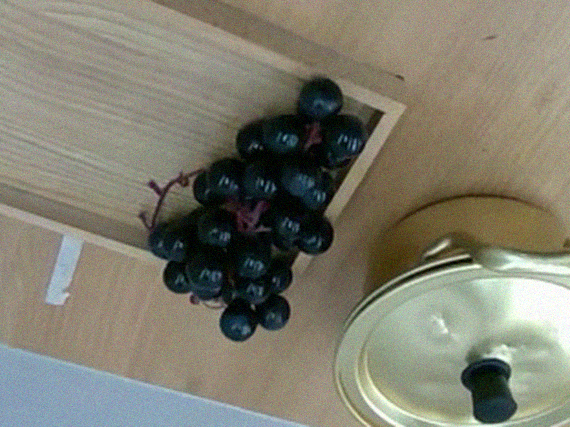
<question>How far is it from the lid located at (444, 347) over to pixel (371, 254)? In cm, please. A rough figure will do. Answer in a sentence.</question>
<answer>I get 7 cm.</answer>
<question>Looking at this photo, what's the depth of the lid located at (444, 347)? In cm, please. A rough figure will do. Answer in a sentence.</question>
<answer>Its depth is about 38 cm.</answer>
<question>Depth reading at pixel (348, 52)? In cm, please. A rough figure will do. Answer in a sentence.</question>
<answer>It's 35 cm away.</answer>
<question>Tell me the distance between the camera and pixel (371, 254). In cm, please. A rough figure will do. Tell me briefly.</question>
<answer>43 cm, roughly.</answer>
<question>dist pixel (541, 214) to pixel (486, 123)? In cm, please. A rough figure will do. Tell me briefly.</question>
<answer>About 6 cm, straight-line.</answer>
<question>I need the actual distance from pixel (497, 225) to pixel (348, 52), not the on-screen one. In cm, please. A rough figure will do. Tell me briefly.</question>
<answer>Best guess: 12 cm.</answer>
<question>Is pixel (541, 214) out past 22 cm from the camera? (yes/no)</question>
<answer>Yes.</answer>
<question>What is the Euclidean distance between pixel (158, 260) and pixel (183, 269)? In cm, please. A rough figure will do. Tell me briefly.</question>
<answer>3 cm</answer>
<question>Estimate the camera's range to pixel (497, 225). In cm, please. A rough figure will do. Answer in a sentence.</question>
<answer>It's 37 cm away.</answer>
